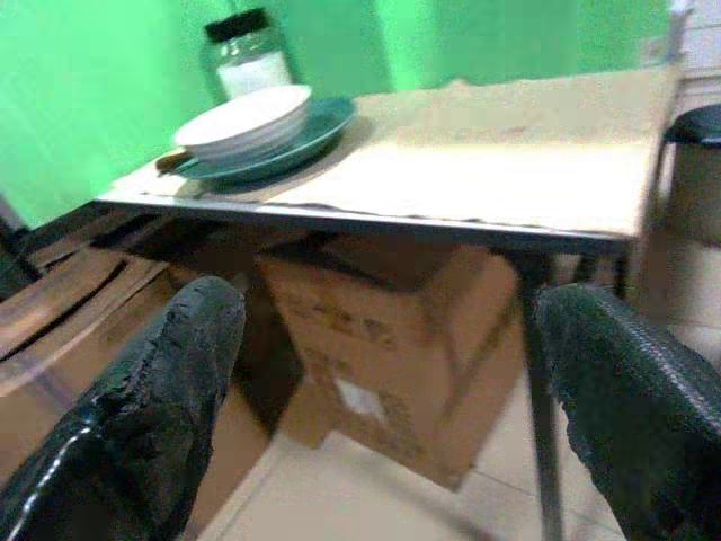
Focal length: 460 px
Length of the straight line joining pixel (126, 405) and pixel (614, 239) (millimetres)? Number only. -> 270
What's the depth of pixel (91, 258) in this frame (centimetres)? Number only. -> 89.4
